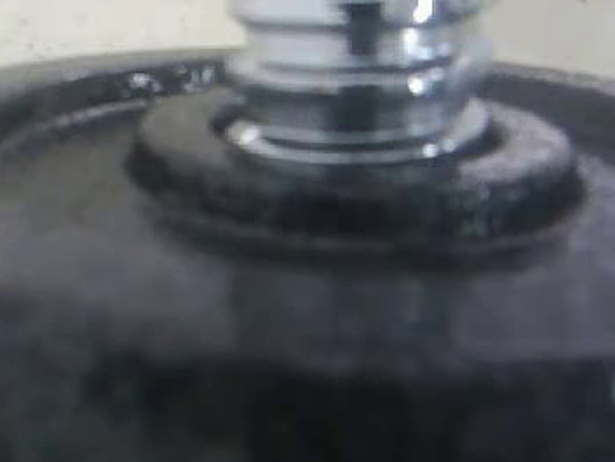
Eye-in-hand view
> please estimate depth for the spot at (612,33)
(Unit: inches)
7.2 inches
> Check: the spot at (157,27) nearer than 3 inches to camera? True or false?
false
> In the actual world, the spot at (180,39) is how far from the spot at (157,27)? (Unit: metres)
0.006 metres
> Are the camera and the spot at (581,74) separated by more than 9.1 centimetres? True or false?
true
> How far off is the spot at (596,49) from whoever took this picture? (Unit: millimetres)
182 millimetres
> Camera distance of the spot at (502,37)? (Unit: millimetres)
184 millimetres
